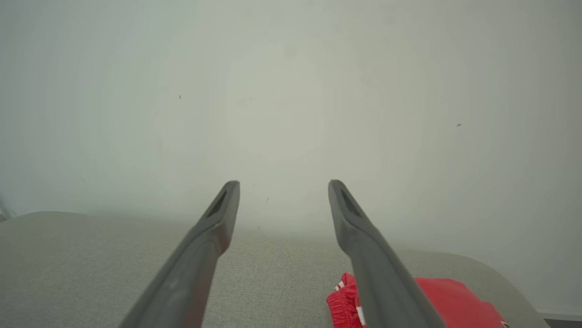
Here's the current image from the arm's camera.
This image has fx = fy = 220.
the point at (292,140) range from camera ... 0.464m.
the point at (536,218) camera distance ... 0.432m.
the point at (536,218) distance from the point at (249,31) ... 0.678m.
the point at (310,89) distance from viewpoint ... 0.418m.
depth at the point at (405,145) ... 0.427m.
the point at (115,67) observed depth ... 0.470m.
